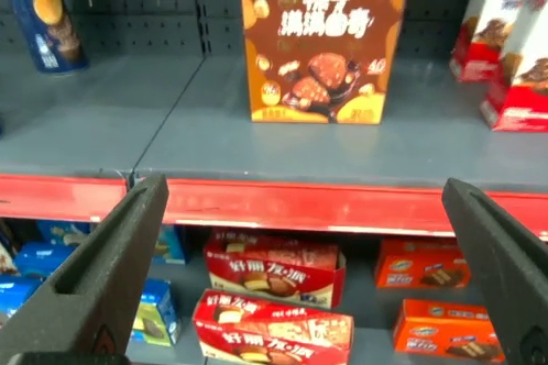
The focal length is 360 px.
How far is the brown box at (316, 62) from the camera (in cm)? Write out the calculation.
Physical span ~ 13.7 cm
Edge pixels: (247, 62), (392, 62)
Span in pixels = 392 - 247 = 145 px
Depth = focal length * physical span / span in pixels = 360 * 13.7 / 145 = 34.0 cm
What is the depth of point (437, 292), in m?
0.717
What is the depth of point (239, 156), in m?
0.338
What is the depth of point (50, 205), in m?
0.338
